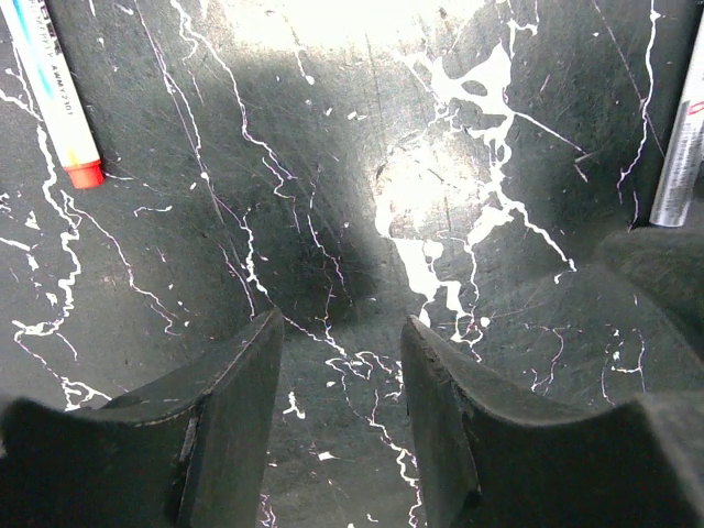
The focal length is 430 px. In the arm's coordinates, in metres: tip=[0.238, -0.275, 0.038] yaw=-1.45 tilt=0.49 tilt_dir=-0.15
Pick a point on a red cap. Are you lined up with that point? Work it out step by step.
Red cap: pixel (86, 175)
Where the gripper would land: (331, 292)
Offset right in the picture ≈ -0.079 m
Offset up in the picture ≈ 0.050 m
Picture right, in the arm's axes = (cos(yaw), sin(yaw)) = (cos(-1.45), sin(-1.45)) = (0.121, -0.993)
Picture up, in the arm's axes = (-sin(yaw), cos(yaw)) = (0.993, 0.121)
Move = offset right × picture right + offset up × picture up = -0.079 × (0.121, -0.993) + 0.050 × (0.993, 0.121) = (0.040, 0.084) m
Target = tip + move = (0.238, -0.275) + (0.040, 0.084) = (0.278, -0.191) m
Length of the move = √(0.040² + 0.084²) = 0.093 m
Lined up (within 0.02 m)? 0.093 ≥ 0.02, so no
